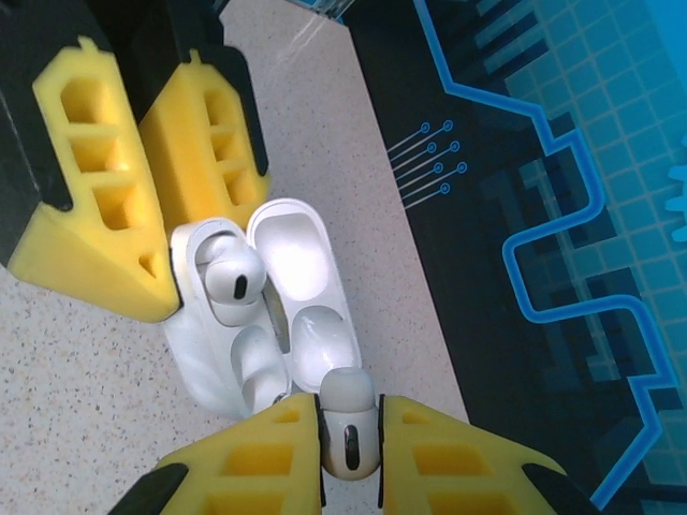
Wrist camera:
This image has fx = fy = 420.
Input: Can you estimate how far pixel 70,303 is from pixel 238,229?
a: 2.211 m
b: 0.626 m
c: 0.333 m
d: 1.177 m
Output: c
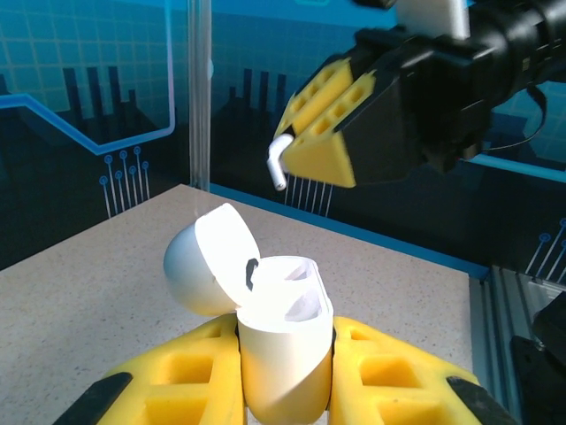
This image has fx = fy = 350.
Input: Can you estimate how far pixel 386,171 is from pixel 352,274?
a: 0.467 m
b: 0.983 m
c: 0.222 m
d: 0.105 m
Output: a
